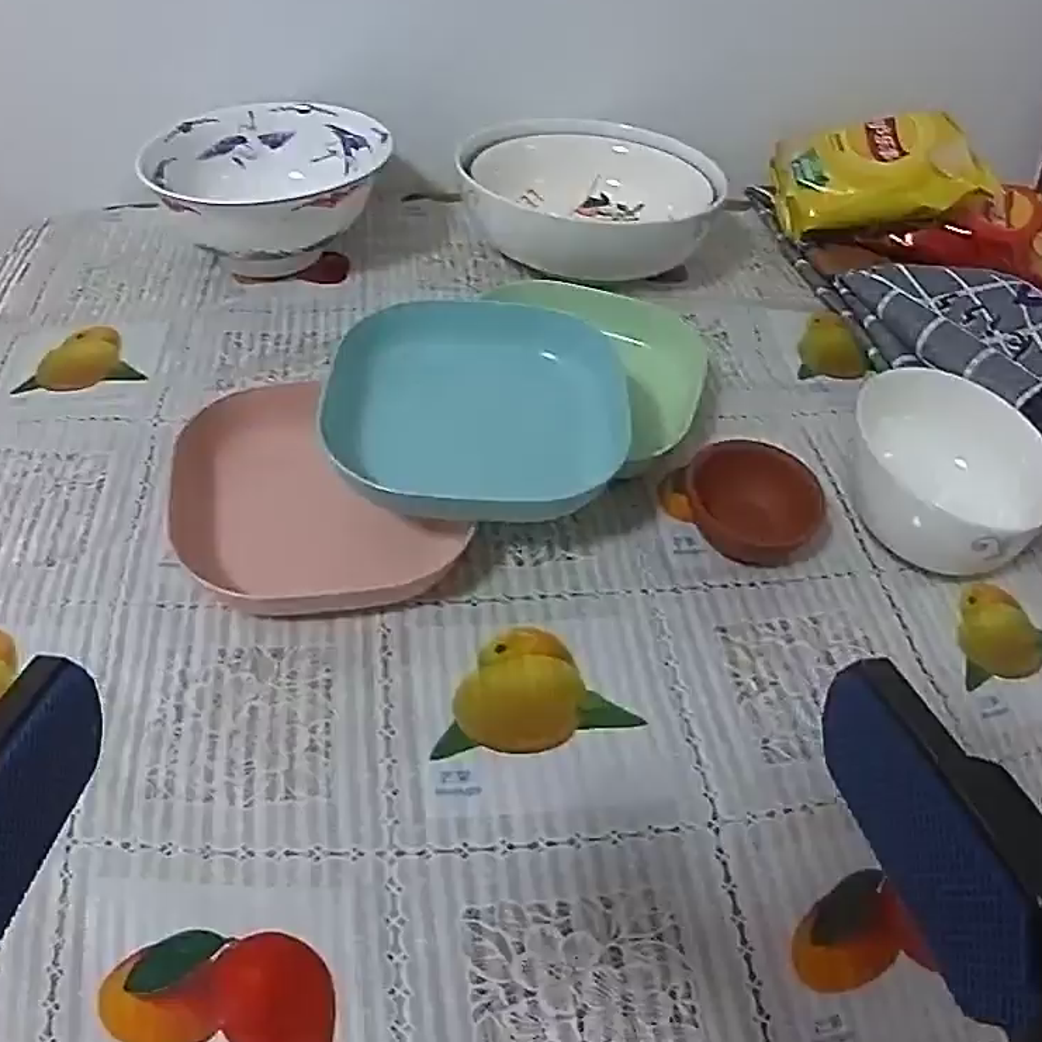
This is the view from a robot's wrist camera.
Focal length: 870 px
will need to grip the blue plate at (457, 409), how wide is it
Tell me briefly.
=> The width of the blue plate at (457, 409) is 14.2 centimeters.
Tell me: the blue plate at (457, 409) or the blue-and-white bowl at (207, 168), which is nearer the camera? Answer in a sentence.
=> Of the blue plate at (457, 409) and the blue-and-white bowl at (207, 168), nearest the camera position is the blue plate.
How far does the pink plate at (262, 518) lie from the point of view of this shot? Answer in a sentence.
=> The pink plate at (262, 518) appears at a camera distance of 40.3 centimeters.
